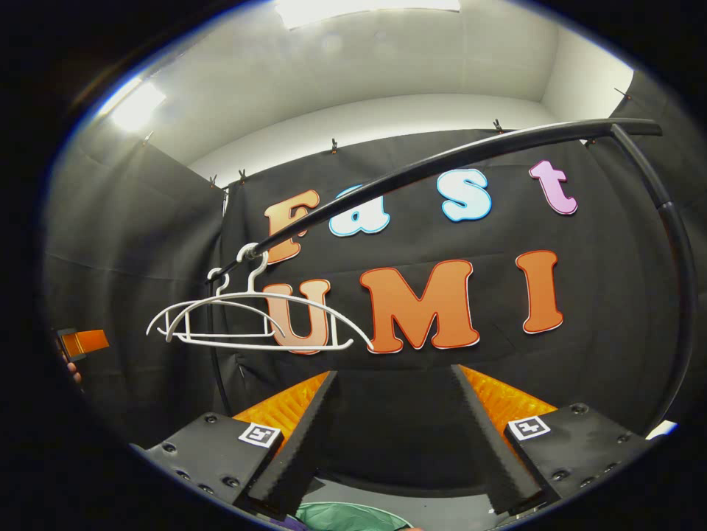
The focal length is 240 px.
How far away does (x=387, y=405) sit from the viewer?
2.163 feet

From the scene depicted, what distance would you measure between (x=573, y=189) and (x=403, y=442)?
1.243 m

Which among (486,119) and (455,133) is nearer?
(455,133)

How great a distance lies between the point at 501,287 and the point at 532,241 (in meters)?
0.211

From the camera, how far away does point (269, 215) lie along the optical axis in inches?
40.11

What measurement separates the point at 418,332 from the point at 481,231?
16.60 inches

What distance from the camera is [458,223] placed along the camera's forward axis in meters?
0.713

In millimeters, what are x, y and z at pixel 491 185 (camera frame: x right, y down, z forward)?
(478, -331, 691)

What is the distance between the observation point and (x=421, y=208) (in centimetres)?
77.1

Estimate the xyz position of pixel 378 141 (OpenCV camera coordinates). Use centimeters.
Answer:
(8.9, -62.1, 91.4)

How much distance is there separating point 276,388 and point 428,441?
25.79 inches

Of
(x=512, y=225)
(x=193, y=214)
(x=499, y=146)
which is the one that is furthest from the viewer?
(x=193, y=214)

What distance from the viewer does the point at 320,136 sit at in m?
1.638

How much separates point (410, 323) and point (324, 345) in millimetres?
315

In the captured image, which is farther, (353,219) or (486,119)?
(486,119)

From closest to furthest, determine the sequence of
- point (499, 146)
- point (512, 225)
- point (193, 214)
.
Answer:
1. point (499, 146)
2. point (512, 225)
3. point (193, 214)

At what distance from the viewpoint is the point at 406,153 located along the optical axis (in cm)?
84.6

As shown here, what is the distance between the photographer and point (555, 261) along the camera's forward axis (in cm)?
55.8

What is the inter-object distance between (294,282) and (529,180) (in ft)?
3.282

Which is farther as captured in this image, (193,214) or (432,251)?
(193,214)

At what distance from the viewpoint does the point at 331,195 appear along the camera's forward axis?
92.0cm

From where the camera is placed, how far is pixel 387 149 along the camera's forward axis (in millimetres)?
886

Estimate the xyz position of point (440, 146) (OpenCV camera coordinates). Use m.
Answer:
(0.330, -0.553, 0.799)
